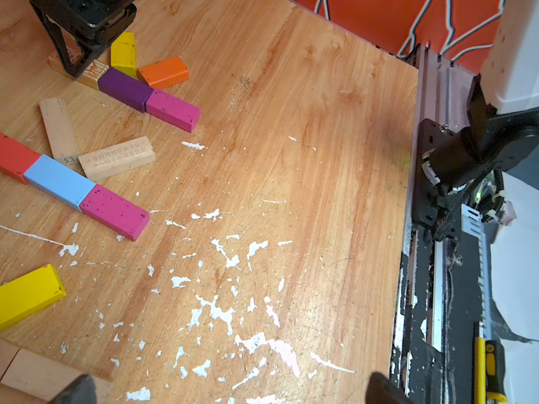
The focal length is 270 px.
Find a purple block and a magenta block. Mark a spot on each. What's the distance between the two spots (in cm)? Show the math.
Purple block: pixel (125, 88), depth ~ 32.8 cm
Magenta block: pixel (172, 110), depth ~ 33.2 cm
Gap across the image ~ 6.1 cm
Depth gap = 33.2 - 32.8 = 0.4 cm
Distance = sqrt(gap across the image**2 + depth gap**2) = sqrt(6.1**2 + 0.4**2) = 6.1 cm
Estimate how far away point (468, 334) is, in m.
0.325
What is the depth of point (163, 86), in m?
0.356
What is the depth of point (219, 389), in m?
0.245
